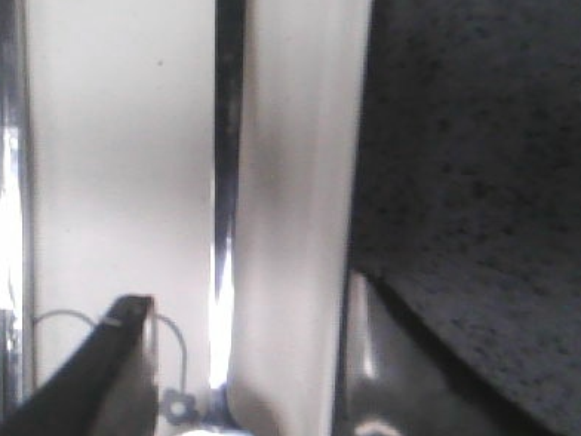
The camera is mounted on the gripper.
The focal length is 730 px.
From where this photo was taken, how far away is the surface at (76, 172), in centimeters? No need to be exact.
Roughly 19 centimeters from the viewpoint.
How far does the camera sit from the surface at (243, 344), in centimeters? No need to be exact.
Around 20 centimeters.
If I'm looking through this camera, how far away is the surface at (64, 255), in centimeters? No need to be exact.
Close to 19 centimeters.
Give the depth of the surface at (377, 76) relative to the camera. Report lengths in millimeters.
The depth is 188 millimeters.
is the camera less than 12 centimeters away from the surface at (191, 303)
No.
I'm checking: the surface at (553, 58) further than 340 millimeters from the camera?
No.
